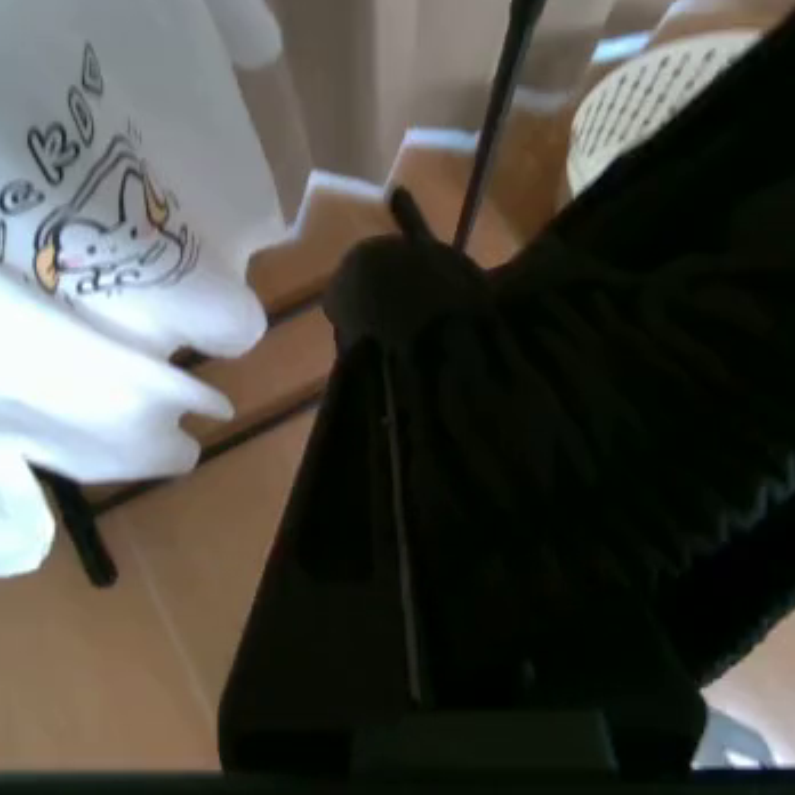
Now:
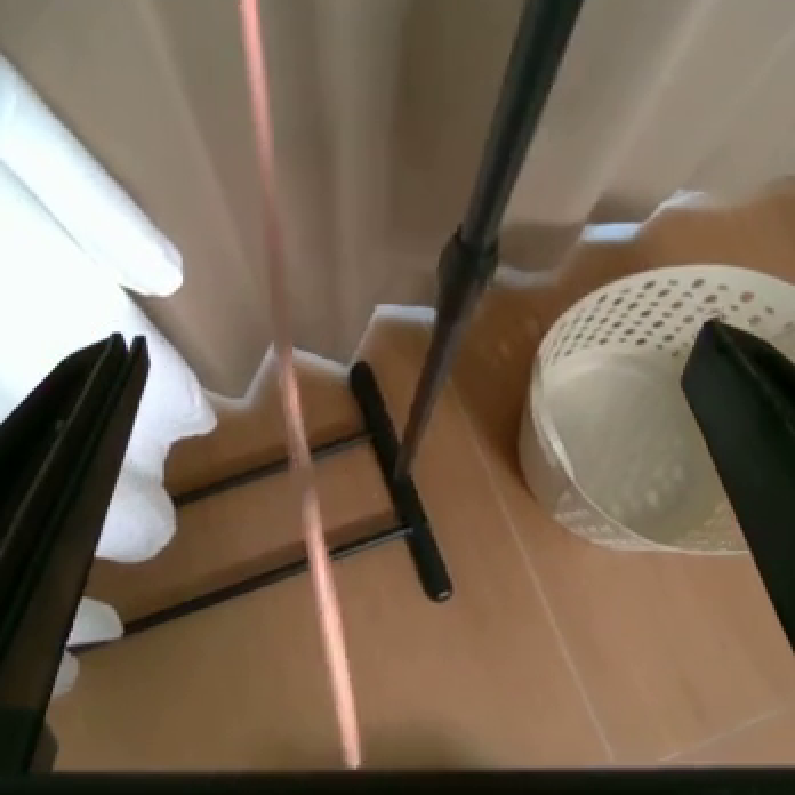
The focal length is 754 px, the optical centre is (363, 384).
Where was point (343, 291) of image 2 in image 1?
[385, 100]
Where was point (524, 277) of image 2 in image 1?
[543, 100]
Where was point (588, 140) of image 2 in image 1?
out of view
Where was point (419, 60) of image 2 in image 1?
out of view
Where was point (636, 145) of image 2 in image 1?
out of view
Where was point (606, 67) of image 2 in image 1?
out of view
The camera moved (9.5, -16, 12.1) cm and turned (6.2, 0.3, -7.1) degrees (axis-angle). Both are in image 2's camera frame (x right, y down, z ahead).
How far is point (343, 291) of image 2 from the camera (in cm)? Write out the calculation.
In image 1: (385, 100)
Lens distortion: small
Without the rotation = (385, 100) rotated by (-6.2, -0.3, 7.1) degrees = (409, 194)
Disparity in y = 194 - 291 = -97 px
Pixels from centre = 194 - 384 = -190 px
Depth = (focal length * move down - pixels from centre * move ahead) / disparity = (754 * (-16) - (-190) * 12.1) / (-97) = (-12064 - (-2299)) / (-97) = -9765 / (-97) = 100.7 cm
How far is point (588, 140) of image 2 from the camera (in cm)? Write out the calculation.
In image 1: out of view, so can't triangulate
Estimated depth ≈ 94.3 cm
